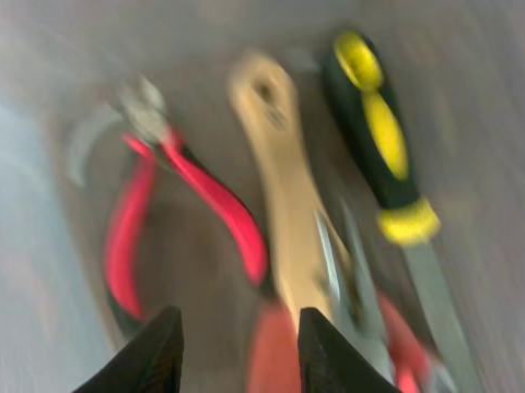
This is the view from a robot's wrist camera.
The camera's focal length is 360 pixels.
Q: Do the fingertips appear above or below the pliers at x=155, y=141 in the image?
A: The fingertips appear below the pliers at x=155, y=141 in the image.
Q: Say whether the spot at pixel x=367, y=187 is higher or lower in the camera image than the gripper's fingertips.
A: In the camera image, the spot at pixel x=367, y=187 appears higher than the gripper's fingertips.
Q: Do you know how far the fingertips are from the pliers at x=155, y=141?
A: Estimated at 4.0 in.
